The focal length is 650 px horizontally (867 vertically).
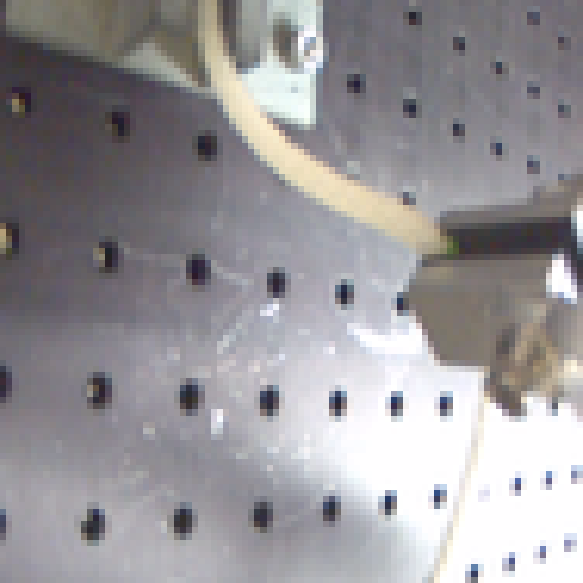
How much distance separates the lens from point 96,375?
152mm

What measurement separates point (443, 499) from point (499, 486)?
32mm

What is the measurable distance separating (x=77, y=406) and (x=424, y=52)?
142mm

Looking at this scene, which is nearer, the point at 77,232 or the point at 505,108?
the point at 77,232

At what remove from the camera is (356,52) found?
0.196 m

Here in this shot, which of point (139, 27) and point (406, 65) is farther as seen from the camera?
point (406, 65)

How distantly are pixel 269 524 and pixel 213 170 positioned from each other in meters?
0.075

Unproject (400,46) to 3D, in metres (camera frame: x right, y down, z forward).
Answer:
(0.036, -0.060, 0.207)

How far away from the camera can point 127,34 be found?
13.9 centimetres

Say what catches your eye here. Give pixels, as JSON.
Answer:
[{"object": "cable", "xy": [300, 158]}]

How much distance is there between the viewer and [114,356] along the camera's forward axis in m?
0.152

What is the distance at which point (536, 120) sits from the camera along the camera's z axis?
0.255 m

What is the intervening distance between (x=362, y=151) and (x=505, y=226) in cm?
7.9

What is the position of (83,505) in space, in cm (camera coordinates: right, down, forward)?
(-4.9, 3.8, 14.7)

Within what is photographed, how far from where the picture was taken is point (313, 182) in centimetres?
13.5

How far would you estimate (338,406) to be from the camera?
20.2 cm

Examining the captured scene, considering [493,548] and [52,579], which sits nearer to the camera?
[52,579]

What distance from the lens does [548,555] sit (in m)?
0.266
